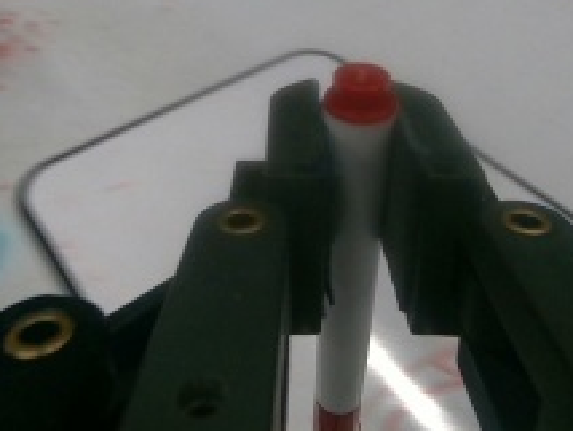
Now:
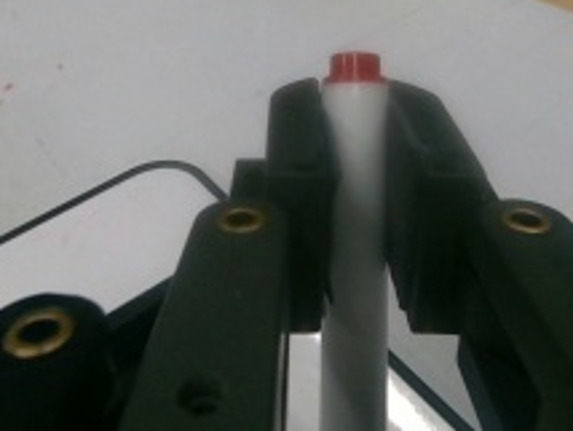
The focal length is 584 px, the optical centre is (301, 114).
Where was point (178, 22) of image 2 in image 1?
out of view
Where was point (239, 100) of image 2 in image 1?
[348, 17]
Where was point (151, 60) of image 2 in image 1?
out of view
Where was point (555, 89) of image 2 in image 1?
out of view
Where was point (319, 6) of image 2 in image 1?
out of view
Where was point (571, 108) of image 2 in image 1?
out of view
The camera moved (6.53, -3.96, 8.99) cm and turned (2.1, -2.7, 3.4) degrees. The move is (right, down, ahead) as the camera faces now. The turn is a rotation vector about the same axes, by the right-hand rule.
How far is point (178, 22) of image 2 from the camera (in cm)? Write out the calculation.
Match in image 1: out of view, so can't triangulate
Depth ≈ 29.8 cm
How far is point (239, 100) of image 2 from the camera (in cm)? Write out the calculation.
Match in image 1: (348, 17)
Lens distortion: small
With the camera's turn undone = (348, 17) rotated by (-2.1, 2.7, -3.4) degrees = (370, 35)
Shift in x = 370 - 239 = 131 px
Pixels from centre = 370 - 301 = 69 px
Depth = (focal length × move right - pixels from centre × move ahead) / shift = (584 × 6.53 - 69 × 8.99) / 131 = (3813.52 - 620.31) / 131 = 3193.21 / 131 = 24.4 cm
